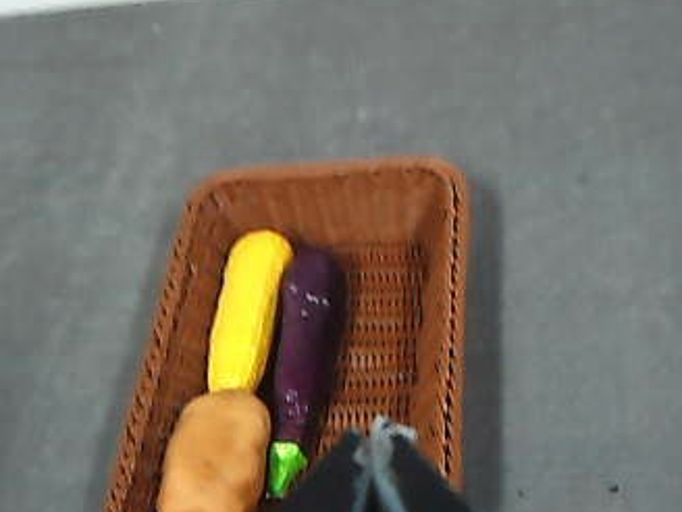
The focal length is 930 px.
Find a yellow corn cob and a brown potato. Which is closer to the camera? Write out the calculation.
Yellow corn cob: at (246, 306), depth ~ 58.9 cm
Brown potato: at (213, 471), depth ~ 50.8 cm
Comparison: 50.8 < 58.9
Answer: brown potato
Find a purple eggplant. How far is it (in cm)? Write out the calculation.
Location: (306, 354)
Endpoints: (276, 370), (334, 375)
Apparent size = sqrt((334 - 276)**2 + (375 - 370)**2) = 58 px
Actual size ~ 3.7 cm
Depth = focal length * actual size / apparent size = 930 * 3.7 / 58 = 59.3 cm
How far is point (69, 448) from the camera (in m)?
0.600
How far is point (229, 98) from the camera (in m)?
0.789
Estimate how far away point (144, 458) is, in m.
0.531
